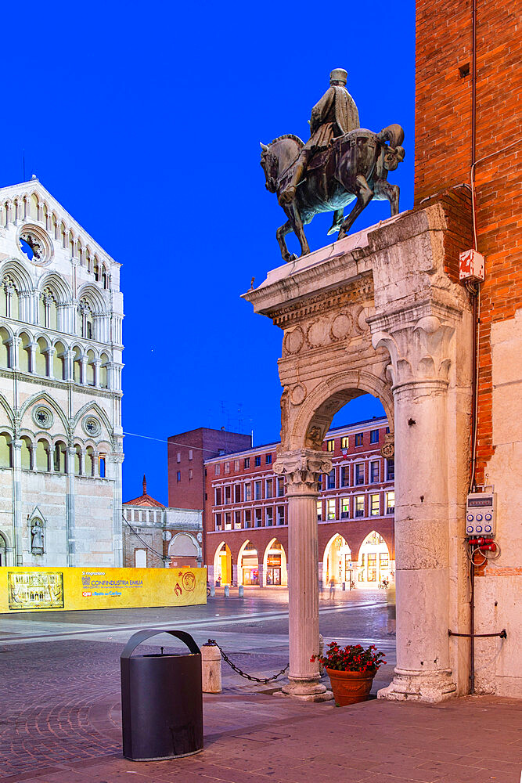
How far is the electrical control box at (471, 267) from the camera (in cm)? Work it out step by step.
Endpoints: (471, 248), (471, 280)
True size: about 35.6 cm
Apparent size = 280 - 248 = 32 px
Focal length: about 810 px
Depth = focal length * true size / apparent size = 810 * 35.6 / 32 = 901.1 cm
